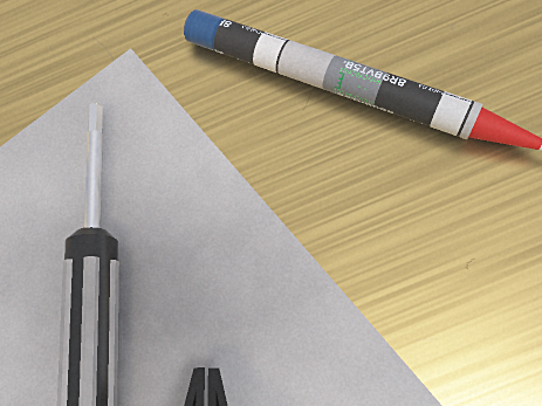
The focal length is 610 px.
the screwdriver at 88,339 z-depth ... 16.1 centimeters
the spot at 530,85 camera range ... 19.1 centimeters
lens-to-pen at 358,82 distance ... 18.6 centimeters
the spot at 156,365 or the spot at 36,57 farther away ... the spot at 36,57
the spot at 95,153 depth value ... 18.6 centimeters
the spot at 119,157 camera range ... 19.7 centimeters
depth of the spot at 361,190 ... 18.5 centimeters
